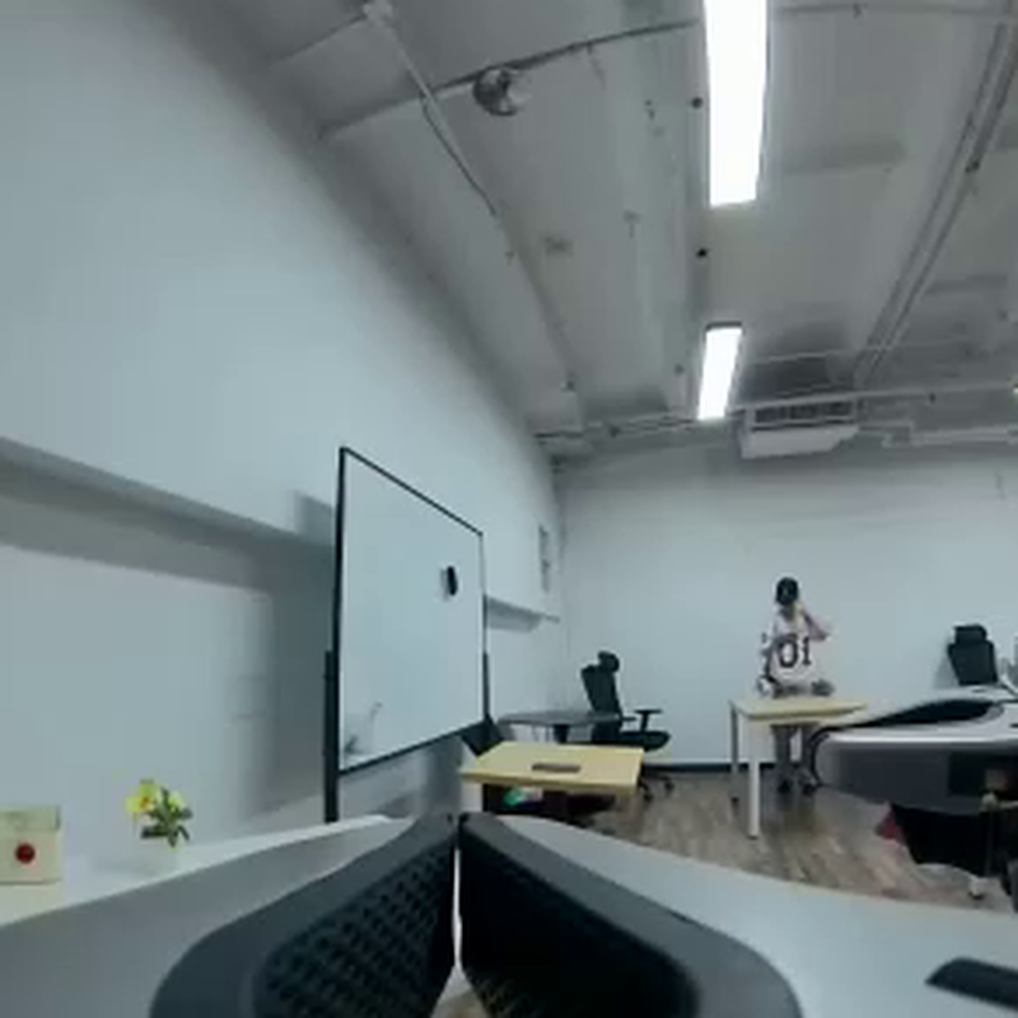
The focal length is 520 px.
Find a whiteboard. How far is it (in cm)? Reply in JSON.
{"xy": [414, 641], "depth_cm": 187.9}
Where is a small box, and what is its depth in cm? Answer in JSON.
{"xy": [22, 841], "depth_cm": 66.0}
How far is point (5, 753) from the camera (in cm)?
83.8
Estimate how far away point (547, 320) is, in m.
3.493
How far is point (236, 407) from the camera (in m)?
1.405
